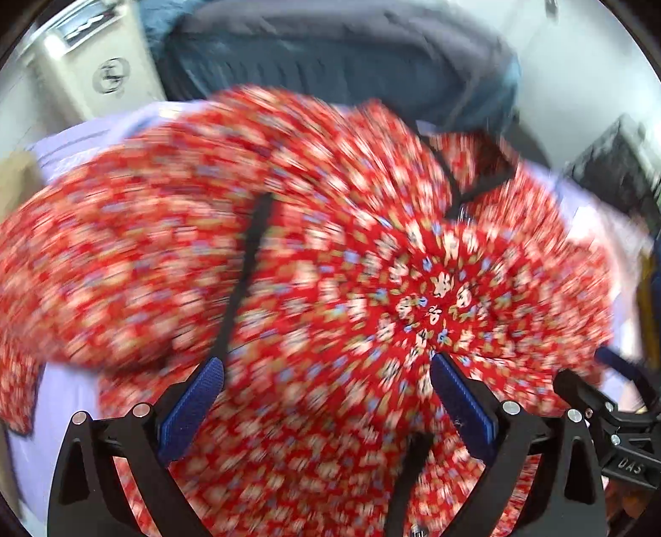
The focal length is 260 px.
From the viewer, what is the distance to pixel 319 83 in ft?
1.978

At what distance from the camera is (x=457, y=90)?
43.0 centimetres

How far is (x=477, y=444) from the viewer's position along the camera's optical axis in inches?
2.54

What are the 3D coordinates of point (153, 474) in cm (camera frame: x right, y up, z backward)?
(-4.5, -5.1, -3.8)

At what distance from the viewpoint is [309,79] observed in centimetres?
60.4

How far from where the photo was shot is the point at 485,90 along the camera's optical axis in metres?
0.416

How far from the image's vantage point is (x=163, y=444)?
0.055 m

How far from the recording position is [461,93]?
0.431m

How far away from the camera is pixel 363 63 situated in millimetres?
487
